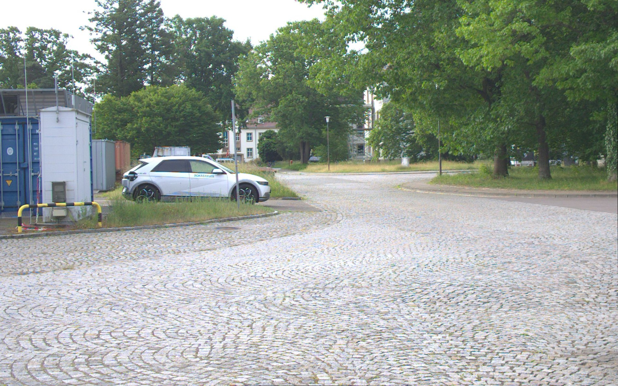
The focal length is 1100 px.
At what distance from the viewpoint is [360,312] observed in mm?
11271

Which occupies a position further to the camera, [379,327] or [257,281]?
[257,281]

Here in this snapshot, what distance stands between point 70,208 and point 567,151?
104 feet

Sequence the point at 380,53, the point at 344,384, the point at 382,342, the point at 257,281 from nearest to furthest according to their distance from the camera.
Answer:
the point at 344,384, the point at 382,342, the point at 257,281, the point at 380,53

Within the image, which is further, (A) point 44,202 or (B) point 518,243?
(A) point 44,202

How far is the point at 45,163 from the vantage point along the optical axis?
29.0 metres

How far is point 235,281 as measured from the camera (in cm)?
1358

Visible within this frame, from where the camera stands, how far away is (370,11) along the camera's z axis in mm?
44413

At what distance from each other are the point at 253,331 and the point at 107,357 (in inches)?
65.8

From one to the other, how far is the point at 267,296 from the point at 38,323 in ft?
9.13

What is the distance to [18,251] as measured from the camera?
67.8 feet

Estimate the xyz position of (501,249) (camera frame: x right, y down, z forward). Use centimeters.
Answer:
(310, 96, 1760)

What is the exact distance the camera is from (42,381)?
780cm

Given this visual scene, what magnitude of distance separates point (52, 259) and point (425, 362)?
38.4 feet

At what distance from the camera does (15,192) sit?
29.0 m

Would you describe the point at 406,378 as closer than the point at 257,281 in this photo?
Yes

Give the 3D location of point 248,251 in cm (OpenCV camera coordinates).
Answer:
(-101, 107, 1919)

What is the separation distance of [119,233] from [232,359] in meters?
15.8

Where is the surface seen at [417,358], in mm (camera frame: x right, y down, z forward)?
(870, 1323, 8683)

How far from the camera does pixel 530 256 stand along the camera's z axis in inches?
642

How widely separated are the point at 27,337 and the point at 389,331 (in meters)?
3.21

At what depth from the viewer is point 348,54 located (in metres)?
52.1

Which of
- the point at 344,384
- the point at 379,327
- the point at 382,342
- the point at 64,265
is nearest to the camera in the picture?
the point at 344,384
